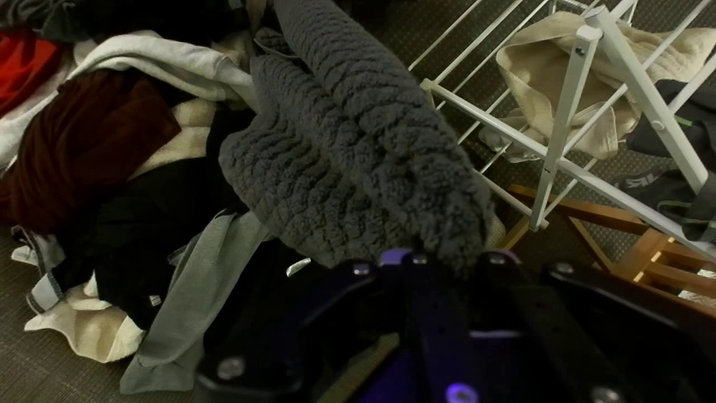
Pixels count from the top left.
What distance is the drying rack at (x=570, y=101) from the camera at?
0.44 m
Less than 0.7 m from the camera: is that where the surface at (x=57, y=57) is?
yes
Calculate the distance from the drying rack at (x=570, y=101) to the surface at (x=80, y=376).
0.68 m
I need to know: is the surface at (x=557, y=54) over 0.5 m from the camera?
yes
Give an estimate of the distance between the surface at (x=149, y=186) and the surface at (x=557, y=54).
0.84 m
